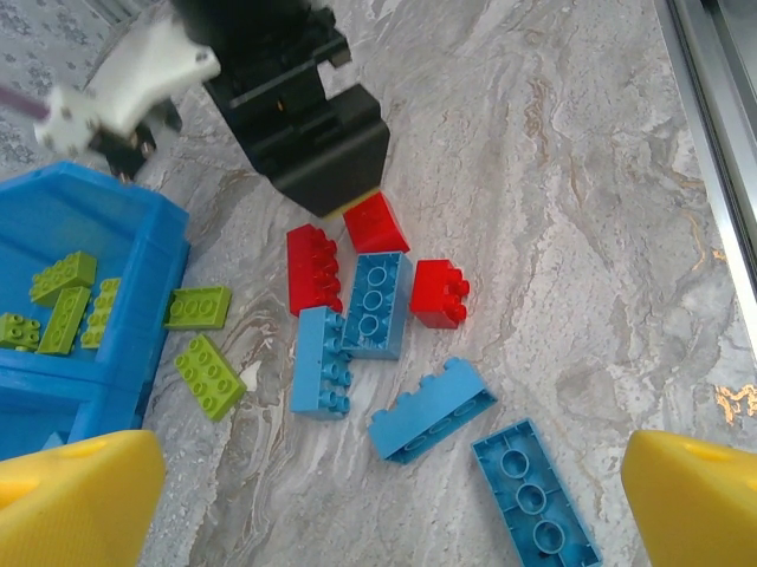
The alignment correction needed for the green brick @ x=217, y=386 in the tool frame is 119mm left and 130mm down.
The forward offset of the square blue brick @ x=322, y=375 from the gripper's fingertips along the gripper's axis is 149mm.
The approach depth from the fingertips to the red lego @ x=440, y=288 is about 163mm.
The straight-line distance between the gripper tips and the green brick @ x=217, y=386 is 258mm.
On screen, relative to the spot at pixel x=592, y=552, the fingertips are higher.
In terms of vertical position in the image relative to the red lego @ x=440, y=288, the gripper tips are further down.
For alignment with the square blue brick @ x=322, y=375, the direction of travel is left.
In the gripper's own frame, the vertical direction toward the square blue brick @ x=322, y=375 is down.
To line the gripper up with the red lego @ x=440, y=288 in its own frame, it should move 28mm right and 42mm down.
